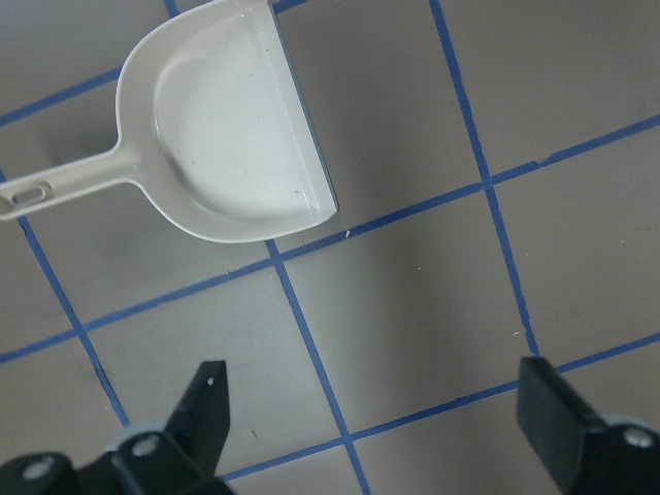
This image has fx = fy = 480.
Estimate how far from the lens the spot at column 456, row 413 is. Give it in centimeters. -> 57.0 cm from the camera.
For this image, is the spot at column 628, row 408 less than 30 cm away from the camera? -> no
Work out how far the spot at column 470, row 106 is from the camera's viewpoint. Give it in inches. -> I'd estimate 19.3 in.
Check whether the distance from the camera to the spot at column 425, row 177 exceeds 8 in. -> yes
